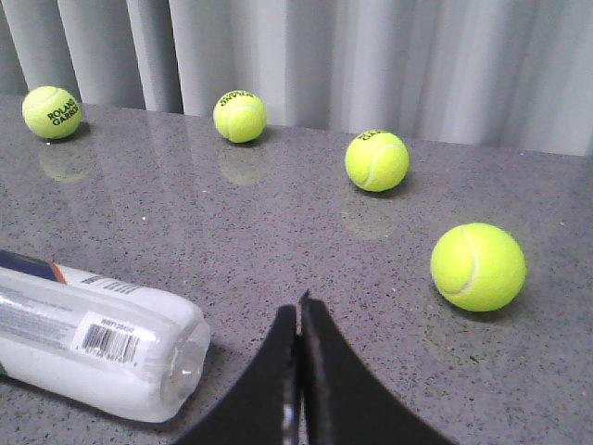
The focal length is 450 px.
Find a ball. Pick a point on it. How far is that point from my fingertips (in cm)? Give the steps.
Where the fingertips would meet: at (302, 336), depth ~ 11.7 cm
Ball: at (478, 266), depth ~ 32.2 cm
Forward = object depth - fingertip depth = 32.2 - 11.7 = 20.5 cm
Right of the fingertips ~ 12.5 cm
Down from the fingertips ~ 0.6 cm
Straight-line distance = sqrt(forward**2 + right**2 + down**2) = sqrt(20.5**2 + 12.5**2 + 0.6**2) = 24.0 cm
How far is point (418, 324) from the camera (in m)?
0.34
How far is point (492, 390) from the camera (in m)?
0.29
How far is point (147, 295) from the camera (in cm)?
27.7
